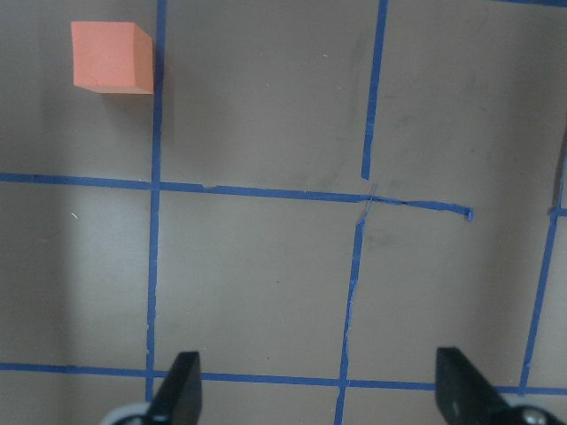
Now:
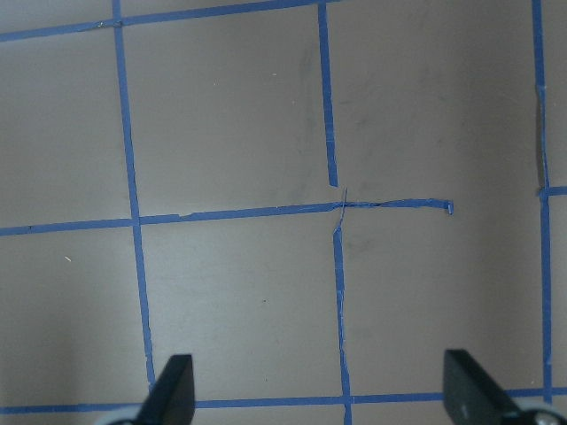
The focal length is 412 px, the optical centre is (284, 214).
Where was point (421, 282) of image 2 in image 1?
[430, 281]
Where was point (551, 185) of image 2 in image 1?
[562, 206]
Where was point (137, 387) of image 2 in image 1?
[134, 353]
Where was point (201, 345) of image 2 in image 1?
[206, 318]
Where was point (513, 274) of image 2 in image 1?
[513, 284]
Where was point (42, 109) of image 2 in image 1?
[63, 47]
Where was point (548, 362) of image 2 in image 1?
[528, 364]
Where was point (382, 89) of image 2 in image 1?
[428, 90]
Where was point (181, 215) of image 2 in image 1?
[205, 186]
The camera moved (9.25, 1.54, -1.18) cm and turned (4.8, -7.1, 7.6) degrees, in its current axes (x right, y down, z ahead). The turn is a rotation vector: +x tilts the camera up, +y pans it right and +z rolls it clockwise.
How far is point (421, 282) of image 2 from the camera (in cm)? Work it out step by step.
In image 1: (430, 281)
Lens distortion: small
Without the rotation = (430, 281) rotated by (-4.8, 7.1, -7.6) degrees = (504, 297)
Parallax in x = 504 - 421 = 83 px
Pixels from centre = 504 - 284 = 220 px
Depth = (focal length · move right - pixels from centre · move ahead) / parallax = (412 · 9.25 - 220 · (-1.18)) / 83 = (3811 - (-259.6)) / 83 = 4070.6 / 83 = 49.0 cm
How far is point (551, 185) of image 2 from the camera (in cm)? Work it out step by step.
In image 1: (562, 206)
Lens distortion: small
Without the rotation = (562, 206) rotated by (-4.8, 7.1, -7.6) degrees = (641, 197)
Parallax in x = 641 - 551 = 90 px
Pixels from centre = 641 - 284 = 357 px
Depth = (focal length · move right - pixels from centre · move ahead) / parallax = (412 · 9.25 - 357 · (-1.18)) / 90 = (3811 - (-421.26)) / 90 = 4232.26 / 90 = 47.0 cm
